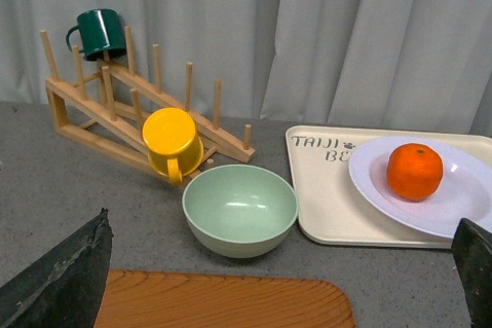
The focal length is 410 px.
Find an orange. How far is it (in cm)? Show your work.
Location: (415, 171)
Opposite edges: (405, 199), (423, 145)
Size in pixels = sqrt((423 - 405)**2 + (199 - 145)**2) = 57 px
True size ~ 7.9 cm
Depth = focal length * true size / size in pixels = 410 * 7.9 / 57 = 56.8 cm
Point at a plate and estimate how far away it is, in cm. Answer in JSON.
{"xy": [471, 201], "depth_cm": 59.3}
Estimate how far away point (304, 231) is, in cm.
50.7
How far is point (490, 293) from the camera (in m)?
0.085
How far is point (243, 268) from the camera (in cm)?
46.3
